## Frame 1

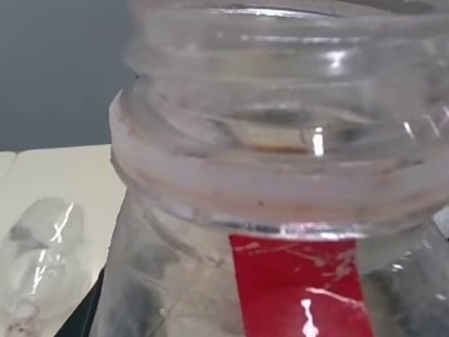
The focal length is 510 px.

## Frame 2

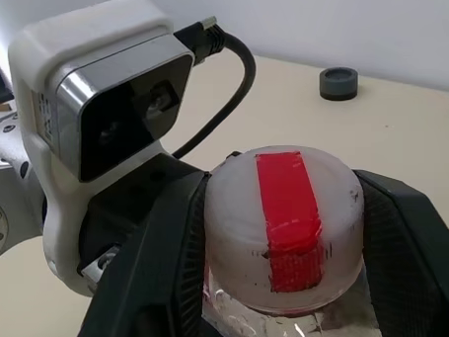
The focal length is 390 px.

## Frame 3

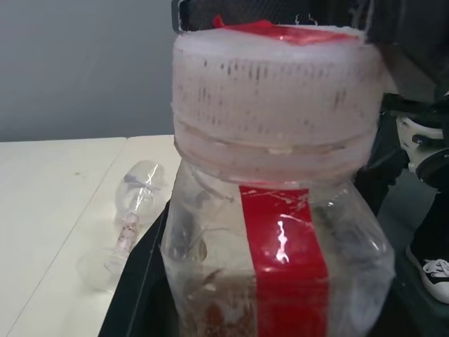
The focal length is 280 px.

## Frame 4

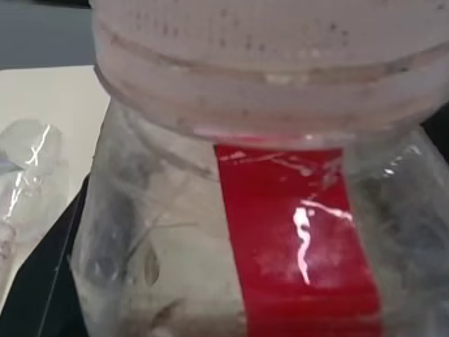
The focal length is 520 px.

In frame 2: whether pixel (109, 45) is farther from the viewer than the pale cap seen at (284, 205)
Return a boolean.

true

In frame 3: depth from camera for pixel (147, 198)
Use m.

0.36

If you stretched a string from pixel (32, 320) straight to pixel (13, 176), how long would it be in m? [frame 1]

0.27

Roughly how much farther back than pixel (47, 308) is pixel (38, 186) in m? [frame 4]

0.30

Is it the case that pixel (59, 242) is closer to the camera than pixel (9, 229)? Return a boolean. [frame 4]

true

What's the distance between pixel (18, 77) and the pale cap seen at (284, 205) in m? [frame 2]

0.08

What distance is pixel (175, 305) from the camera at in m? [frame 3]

0.06

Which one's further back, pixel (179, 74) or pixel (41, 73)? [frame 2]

pixel (179, 74)

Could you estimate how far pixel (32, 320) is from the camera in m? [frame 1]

0.31

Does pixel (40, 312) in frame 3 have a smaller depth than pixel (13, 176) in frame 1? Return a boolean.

true

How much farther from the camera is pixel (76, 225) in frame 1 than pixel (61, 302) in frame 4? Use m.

0.32

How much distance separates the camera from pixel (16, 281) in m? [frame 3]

0.30

